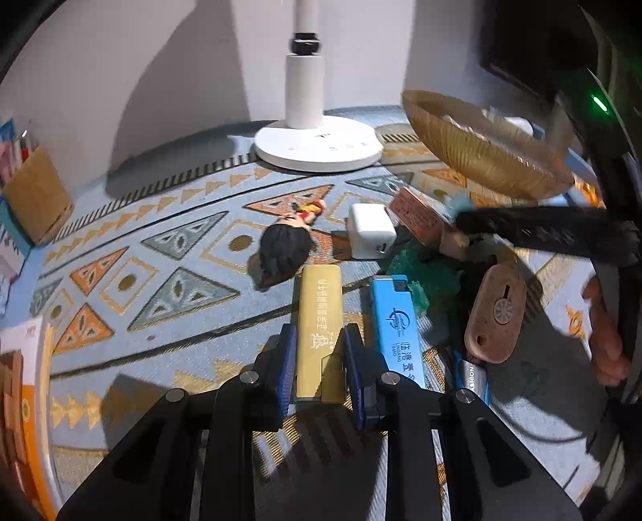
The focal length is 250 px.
In terms of distance to the camera, which is greater: the spot at (242, 189) or the spot at (308, 466)?

The spot at (242, 189)

In terms of distance to the camera, which is greater: the spot at (177, 121) or the gold lighter seen at (319, 328)?

The spot at (177, 121)

In terms of distance to the camera, which is greater: the spot at (398, 334) or the spot at (177, 130)?

The spot at (177, 130)

